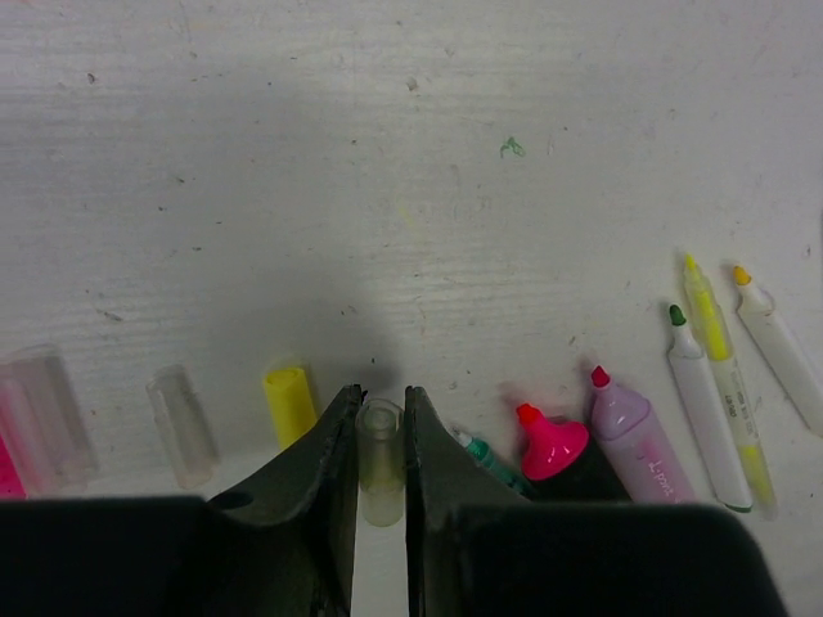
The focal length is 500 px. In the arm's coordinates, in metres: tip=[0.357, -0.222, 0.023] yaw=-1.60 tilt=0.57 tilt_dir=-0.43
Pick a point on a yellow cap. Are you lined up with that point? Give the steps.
Yellow cap: pixel (292, 411)
Going straight down, the gripper lands at: (391, 395)
Gap right in the picture ~ -0.029 m
Gap up in the picture ~ -0.006 m
Picture right, in the arm's axes = (cos(yaw), sin(yaw)) = (cos(-1.60), sin(-1.60)) = (-0.029, -1.000)
Picture up, in the arm's axes = (-sin(yaw), cos(yaw)) = (1.000, -0.029)
Move = gap right * picture right + gap up * picture up = -0.029 * (-0.029, -1.000) + (-0.006) * (1.000, -0.029) = (-0.005, 0.029) m
Goal = tip + move = (0.357, -0.222) + (-0.005, 0.029) = (0.352, -0.193) m
Distance to move = sqrt((-0.005)**2 + 0.029**2) = 0.029 m
Lined up (within 0.02 m)? 0.029 >= 0.02, so no
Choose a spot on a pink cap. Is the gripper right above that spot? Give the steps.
Pink cap: pixel (556, 444)
Going straight down, the gripper lands at: (391, 395)
Gap right in the picture ~ 0.057 m
Gap up in the picture ~ -0.025 m
Picture right, in the arm's axes = (cos(yaw), sin(yaw)) = (cos(-1.60), sin(-1.60)) = (-0.029, -1.000)
Picture up, in the arm's axes = (-sin(yaw), cos(yaw)) = (1.000, -0.029)
Move = gap right * picture right + gap up * picture up = 0.057 * (-0.029, -1.000) + (-0.025) * (1.000, -0.029) = (-0.027, -0.056) m
Goal = tip + move = (0.357, -0.222) + (-0.027, -0.056) = (0.330, -0.278) m
Distance to move = sqrt((-0.027)**2 + (-0.056)**2) = 0.062 m
Lined up (within 0.02 m)? 0.062 >= 0.02, so no
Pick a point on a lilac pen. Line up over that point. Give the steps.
Lilac pen: pixel (626, 429)
Going straight down, the gripper lands at: (391, 395)
Gap right in the picture ~ 0.085 m
Gap up in the picture ~ -0.025 m
Picture right, in the arm's axes = (cos(yaw), sin(yaw)) = (cos(-1.60), sin(-1.60)) = (-0.029, -1.000)
Picture up, in the arm's axes = (-sin(yaw), cos(yaw)) = (1.000, -0.029)
Move = gap right * picture right + gap up * picture up = 0.085 * (-0.029, -1.000) + (-0.025) * (1.000, -0.029) = (-0.027, -0.084) m
Goal = tip + move = (0.357, -0.222) + (-0.027, -0.084) = (0.330, -0.306) m
Distance to move = sqrt((-0.027)**2 + (-0.084)**2) = 0.088 m
Already lined up (within 0.02 m)? 0.088 >= 0.02, so no
